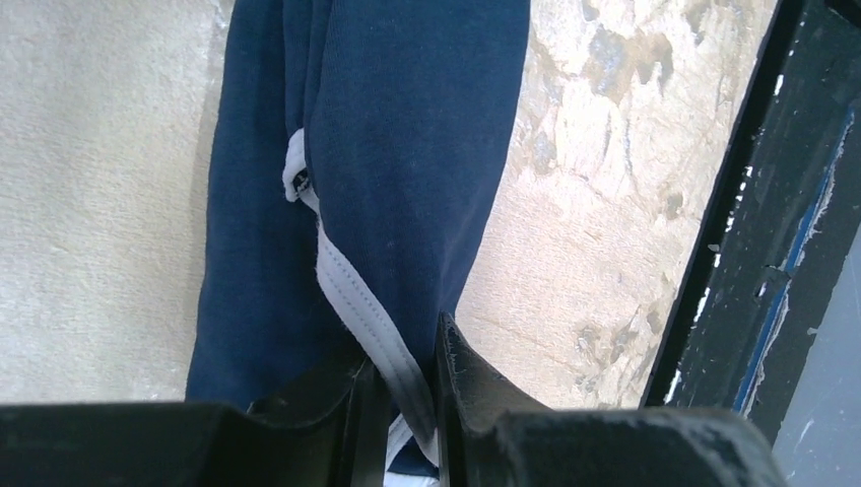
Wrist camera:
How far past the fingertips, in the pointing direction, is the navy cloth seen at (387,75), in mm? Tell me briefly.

25 millimeters along the approach axis.

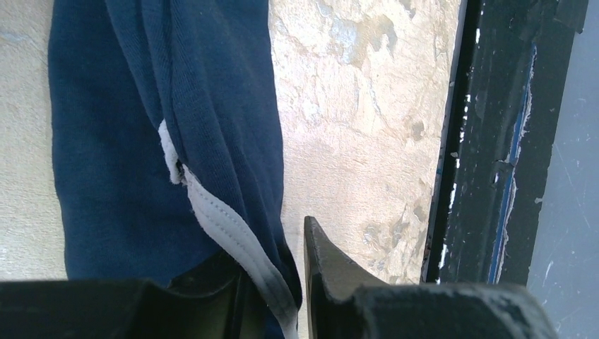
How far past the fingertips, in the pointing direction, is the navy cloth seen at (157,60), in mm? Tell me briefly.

17 millimeters along the approach axis.

